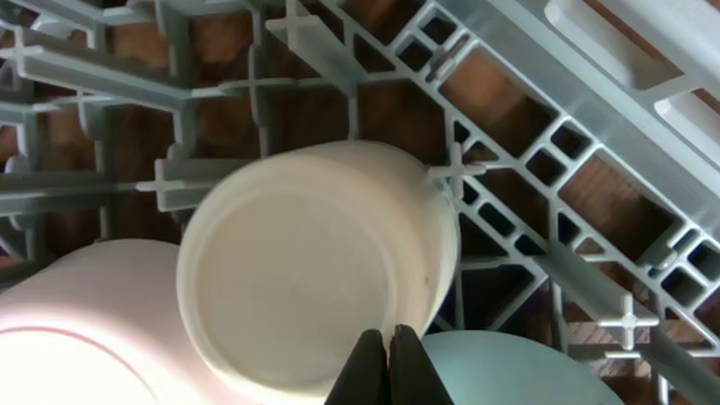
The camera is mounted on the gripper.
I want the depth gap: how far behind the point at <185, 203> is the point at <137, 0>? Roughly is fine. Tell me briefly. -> It's 7 cm farther away.
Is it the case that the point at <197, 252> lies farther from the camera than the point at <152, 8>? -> no
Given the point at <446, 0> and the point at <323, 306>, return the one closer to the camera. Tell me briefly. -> The point at <323, 306> is closer to the camera.
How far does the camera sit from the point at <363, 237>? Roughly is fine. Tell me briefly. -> It's 10 cm away.
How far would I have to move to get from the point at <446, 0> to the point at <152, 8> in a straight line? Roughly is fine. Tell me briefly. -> Roughly 12 cm.
